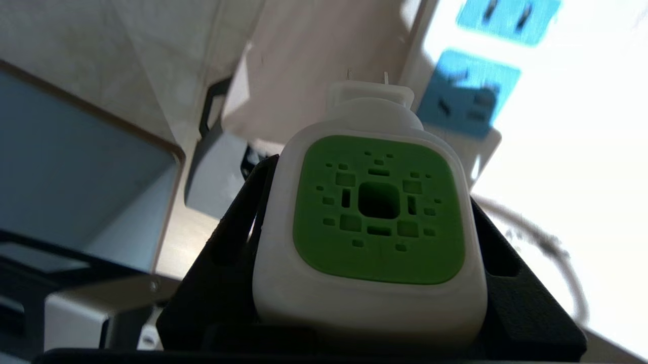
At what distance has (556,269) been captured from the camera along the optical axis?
0.23 metres

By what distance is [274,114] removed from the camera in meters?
0.23

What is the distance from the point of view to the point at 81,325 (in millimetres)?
300

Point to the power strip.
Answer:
[470, 91]

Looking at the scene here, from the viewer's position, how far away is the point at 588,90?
0.600 feet

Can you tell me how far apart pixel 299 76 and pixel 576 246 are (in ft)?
0.72

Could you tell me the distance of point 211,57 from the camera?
106.0cm

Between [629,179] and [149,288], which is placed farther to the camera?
[149,288]

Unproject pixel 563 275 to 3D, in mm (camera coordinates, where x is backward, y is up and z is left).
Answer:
(-231, -69, -172)

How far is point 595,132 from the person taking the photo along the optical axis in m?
0.19

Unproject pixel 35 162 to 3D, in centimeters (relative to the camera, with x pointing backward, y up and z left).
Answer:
(-95.1, 5.2, 84.2)

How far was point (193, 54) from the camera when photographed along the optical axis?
106.7 centimetres

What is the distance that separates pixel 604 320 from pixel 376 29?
10.67 inches

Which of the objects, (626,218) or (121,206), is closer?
(626,218)

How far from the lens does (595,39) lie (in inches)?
6.78

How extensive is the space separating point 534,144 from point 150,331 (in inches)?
14.25

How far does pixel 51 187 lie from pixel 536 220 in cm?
115.9

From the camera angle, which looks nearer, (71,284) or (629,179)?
(629,179)
